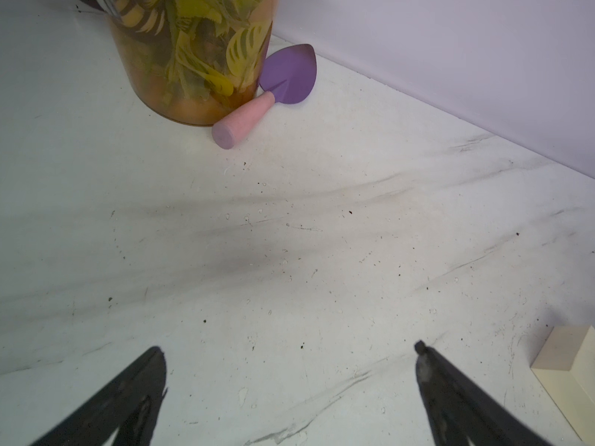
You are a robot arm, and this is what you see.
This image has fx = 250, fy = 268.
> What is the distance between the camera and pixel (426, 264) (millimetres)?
296 mm
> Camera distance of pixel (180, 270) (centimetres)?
21.5 cm
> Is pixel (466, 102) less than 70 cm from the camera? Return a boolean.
true
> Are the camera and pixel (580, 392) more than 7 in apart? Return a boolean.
true
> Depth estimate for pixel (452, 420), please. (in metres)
0.083 m
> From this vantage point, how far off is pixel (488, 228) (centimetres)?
35.3 cm
